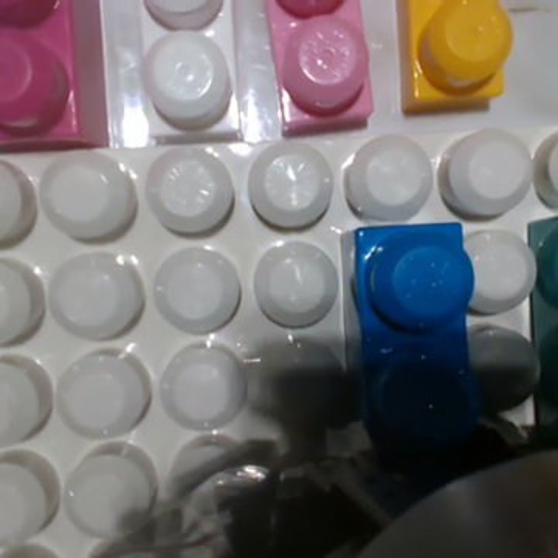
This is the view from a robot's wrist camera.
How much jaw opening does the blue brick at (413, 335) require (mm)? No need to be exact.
29 mm
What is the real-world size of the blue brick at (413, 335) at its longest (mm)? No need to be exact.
60 mm
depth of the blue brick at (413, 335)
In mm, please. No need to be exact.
191 mm
